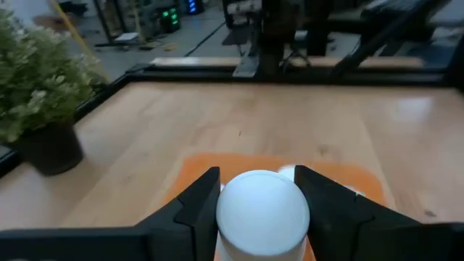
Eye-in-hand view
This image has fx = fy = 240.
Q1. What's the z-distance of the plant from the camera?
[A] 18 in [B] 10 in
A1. [B]

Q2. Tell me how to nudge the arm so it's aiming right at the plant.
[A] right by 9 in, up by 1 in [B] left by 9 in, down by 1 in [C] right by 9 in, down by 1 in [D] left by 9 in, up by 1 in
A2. [D]

